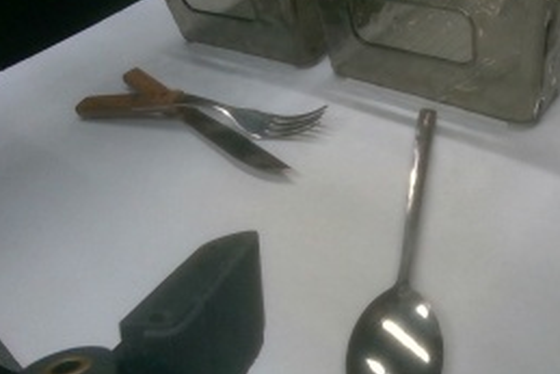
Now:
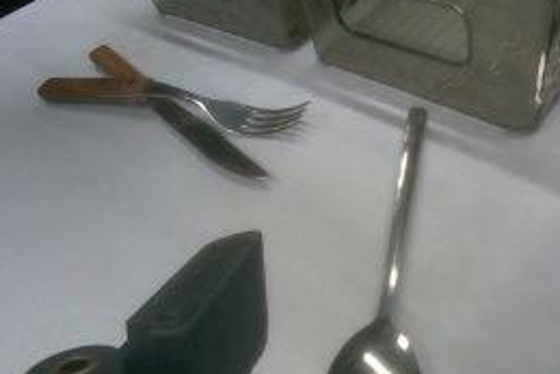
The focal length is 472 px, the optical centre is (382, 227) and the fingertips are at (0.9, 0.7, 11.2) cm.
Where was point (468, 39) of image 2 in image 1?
[472, 40]
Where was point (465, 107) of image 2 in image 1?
[472, 105]
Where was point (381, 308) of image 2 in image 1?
[401, 275]
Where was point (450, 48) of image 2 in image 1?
[457, 50]
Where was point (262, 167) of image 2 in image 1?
[285, 164]
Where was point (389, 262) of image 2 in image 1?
[407, 238]
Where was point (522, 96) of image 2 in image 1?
[523, 90]
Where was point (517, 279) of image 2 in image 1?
[526, 249]
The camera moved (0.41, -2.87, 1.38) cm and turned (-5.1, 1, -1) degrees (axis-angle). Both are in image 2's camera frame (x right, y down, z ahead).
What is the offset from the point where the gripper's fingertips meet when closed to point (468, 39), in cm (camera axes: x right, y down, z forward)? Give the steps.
Same point in image 1: (472, 40)
Lens distortion: small
Corrected for the turn = (472, 40) rotated by (5.1, -1, 1) degrees = (471, -8)
Shift in y = -8 - 39 = -47 px
Pixels from centre = -8 - 227 = -235 px
Depth = (focal length * move down - pixels from centre * move ahead) / shift = (472 * (-2.87) - (-235) * 1.38) / (-47) = (-1354.64 - (-324.3)) / (-47) = -1030.34 / (-47) = 21.9 cm
Right of the camera = (x - centre x) * depth / focal length = (468 - 382) * 21.9 / 472 = 4.0 cm
Down from the camera = (y - centre y) * depth / focal length = (39 - 227) * 21.9 / 472 = -8.7 cm
From the fingertips = (right, down, depth) - fingertips = (4.0, -8.7, 21.9) - (0.9, 0.7, 11.2) = (3.1, -9.4, 10.7) cm
Would closing now pinch that exact spot? no
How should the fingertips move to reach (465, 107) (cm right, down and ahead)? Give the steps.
Same point in image 1: (472, 105)
Lens distortion: small
Corrected for the turn = (472, 105) rotated by (5.1, -1, 1) degrees = (468, 61)
Shift in y = 61 - 107 = -46 px
Pixels from centre = 61 - 227 = -166 px
Depth = (focal length * move down - pixels from centre * move ahead) / shift = (472 * (-2.87) - (-166) * 1.38) / (-46) = (-1354.64 - (-229.08)) / (-46) = -1125.56 / (-46) = 24.5 cm
Right of the camera = (x - centre x) * depth / focal length = (465 - 382) * 24.5 / 472 = 4.3 cm
Down from the camera = (y - centre y) * depth / focal length = (107 - 227) * 24.5 / 472 = -6.2 cm
From the fingertips = (right, down, depth) - fingertips = (4.3, -6.2, 24.5) - (0.9, 0.7, 11.2) = (3.4, -6.9, 13.3) cm
Would closing now pinch that exact spot? no
